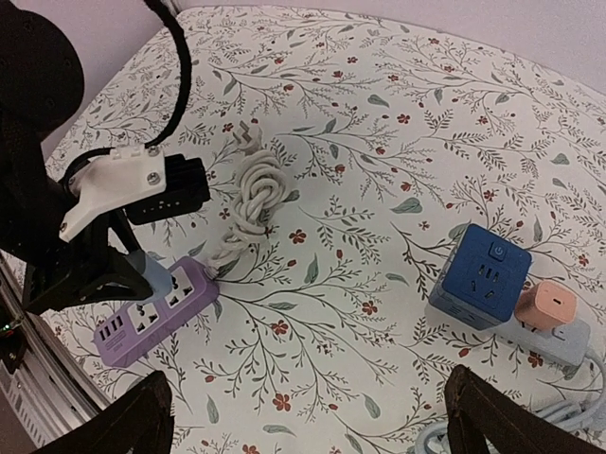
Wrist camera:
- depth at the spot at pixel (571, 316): 7.5 in
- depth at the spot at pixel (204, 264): 13.6 in
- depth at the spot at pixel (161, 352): 12.3 in
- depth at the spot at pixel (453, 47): 16.7 in
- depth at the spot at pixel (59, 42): 3.8 in
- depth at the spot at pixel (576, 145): 12.6 in
